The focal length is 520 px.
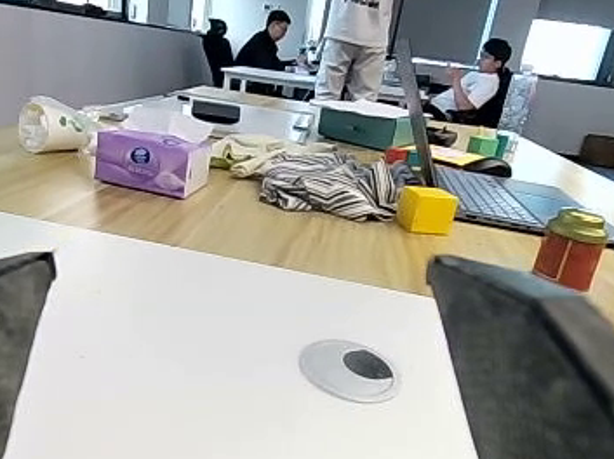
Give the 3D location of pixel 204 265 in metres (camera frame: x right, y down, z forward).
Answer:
(-0.079, 0.028, 0.400)

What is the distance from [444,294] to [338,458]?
175 millimetres

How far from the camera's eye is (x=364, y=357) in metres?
0.326

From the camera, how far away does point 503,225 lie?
70.6cm

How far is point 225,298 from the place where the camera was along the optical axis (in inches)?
14.10

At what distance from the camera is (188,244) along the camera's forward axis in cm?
47.6

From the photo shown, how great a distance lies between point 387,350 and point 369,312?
47 millimetres

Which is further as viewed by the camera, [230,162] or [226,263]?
[230,162]

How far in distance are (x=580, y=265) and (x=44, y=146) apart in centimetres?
64.2

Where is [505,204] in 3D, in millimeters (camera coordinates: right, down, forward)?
(270, -36, 782)

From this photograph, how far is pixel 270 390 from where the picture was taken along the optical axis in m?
0.278

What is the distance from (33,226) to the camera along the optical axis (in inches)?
16.17

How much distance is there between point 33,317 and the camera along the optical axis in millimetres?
82

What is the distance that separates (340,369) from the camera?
0.309 metres

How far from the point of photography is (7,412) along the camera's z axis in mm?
73

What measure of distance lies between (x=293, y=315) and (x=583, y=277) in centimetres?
31.4

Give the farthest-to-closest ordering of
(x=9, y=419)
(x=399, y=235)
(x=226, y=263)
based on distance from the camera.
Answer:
(x=399, y=235) > (x=226, y=263) > (x=9, y=419)

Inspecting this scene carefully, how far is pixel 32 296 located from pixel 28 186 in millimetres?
538

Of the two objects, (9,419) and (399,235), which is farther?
(399,235)

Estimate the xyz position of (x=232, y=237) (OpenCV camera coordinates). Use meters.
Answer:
(-0.074, 0.008, 0.513)

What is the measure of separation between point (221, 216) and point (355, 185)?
7.35 inches

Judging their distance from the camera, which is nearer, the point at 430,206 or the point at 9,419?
the point at 9,419

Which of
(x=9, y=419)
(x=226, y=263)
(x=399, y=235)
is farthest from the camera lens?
(x=399, y=235)
